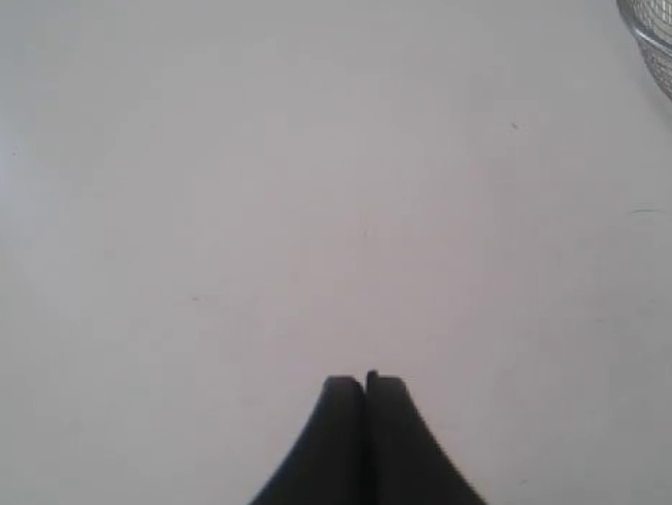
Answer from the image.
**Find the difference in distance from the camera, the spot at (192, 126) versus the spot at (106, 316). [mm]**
116 mm

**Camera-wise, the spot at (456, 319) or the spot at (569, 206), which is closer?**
the spot at (456, 319)

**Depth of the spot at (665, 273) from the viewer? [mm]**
302 mm

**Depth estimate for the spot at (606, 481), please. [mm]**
235 mm

